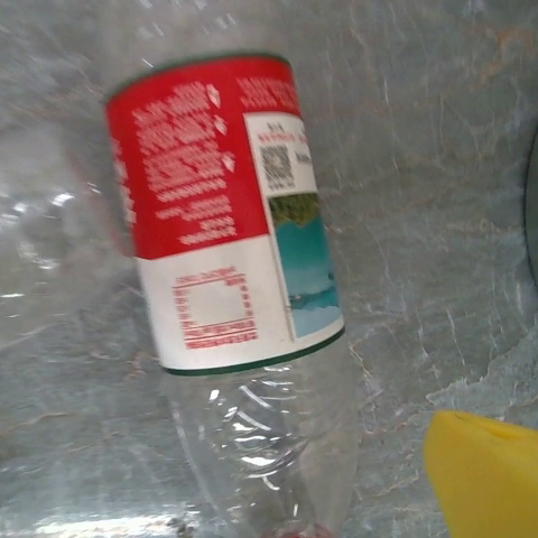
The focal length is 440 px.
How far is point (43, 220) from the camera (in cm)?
18.1
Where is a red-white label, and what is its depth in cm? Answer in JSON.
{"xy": [213, 161], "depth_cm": 12.5}
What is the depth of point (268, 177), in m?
0.13
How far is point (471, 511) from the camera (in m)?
0.08
